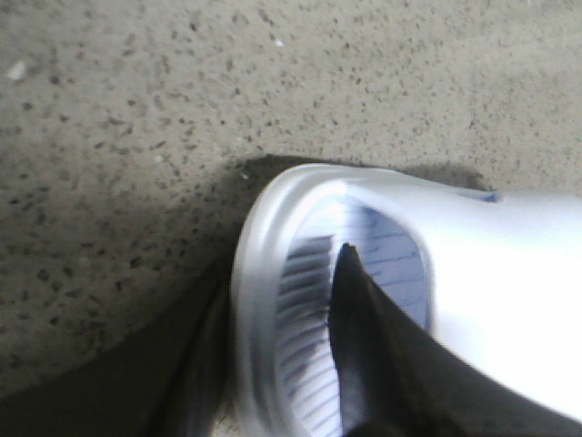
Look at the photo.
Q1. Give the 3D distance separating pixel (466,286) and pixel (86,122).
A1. About 10.8 cm.

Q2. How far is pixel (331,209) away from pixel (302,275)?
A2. About 2.2 cm.

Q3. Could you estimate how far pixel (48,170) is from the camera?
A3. About 10.2 cm.

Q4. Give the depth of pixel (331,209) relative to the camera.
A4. About 13.5 cm.

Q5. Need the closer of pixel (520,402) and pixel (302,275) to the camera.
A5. Pixel (520,402).

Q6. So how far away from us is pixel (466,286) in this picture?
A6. About 12.6 cm.

